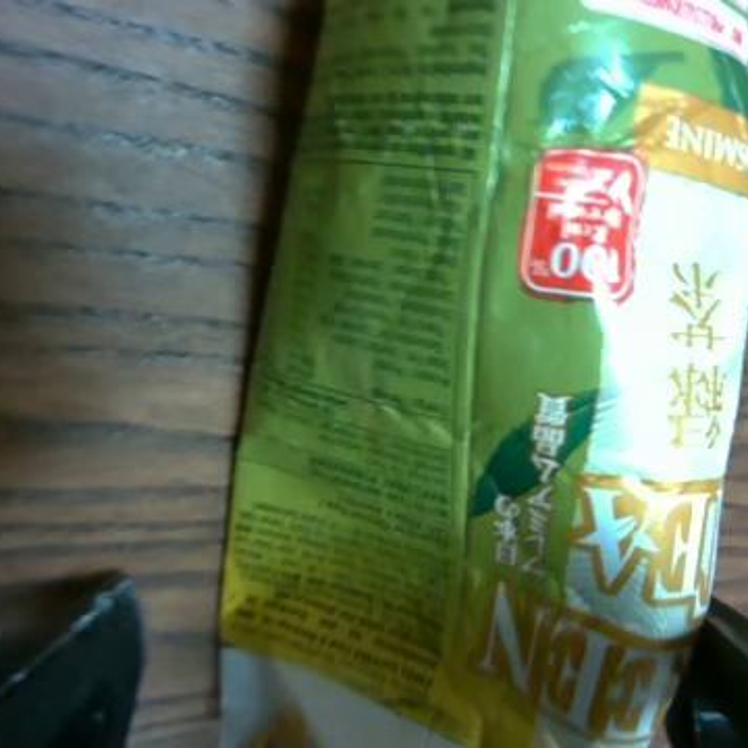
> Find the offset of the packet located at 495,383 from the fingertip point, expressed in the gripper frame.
Approximately 1.2 cm to the right, 3.8 cm up and 0.3 cm back.
